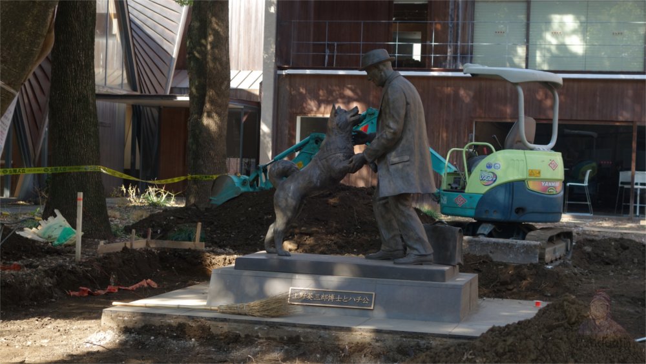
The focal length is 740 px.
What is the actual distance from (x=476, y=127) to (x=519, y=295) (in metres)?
11.2

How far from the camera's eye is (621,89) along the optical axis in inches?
763

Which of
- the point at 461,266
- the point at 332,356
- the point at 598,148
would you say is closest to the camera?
the point at 332,356

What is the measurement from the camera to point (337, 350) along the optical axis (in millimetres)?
6539

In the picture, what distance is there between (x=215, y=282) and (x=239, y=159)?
15653mm

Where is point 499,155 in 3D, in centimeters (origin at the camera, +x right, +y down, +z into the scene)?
(285, -43, 1197)

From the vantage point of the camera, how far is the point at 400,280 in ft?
23.4

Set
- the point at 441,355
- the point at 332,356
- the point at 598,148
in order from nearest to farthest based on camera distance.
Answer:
the point at 441,355 → the point at 332,356 → the point at 598,148

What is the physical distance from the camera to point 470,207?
12211 mm

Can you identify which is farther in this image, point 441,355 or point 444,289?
point 444,289

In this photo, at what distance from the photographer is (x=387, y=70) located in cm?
743

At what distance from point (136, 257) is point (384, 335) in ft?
17.6

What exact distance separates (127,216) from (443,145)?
879 centimetres

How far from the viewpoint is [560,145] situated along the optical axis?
2003 cm

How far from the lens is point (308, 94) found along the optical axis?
69.2 ft

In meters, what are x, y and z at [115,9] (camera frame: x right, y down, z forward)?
(-6.72, -5.60, 24.02)

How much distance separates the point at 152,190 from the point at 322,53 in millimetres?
6456

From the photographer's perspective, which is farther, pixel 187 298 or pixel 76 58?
pixel 76 58

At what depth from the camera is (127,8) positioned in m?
24.4

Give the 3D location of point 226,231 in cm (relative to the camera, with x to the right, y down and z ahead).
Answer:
(-177, 91, 1356)

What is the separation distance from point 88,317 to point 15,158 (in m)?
13.9

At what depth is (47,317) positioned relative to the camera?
7887 mm

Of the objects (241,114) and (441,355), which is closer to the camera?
(441,355)
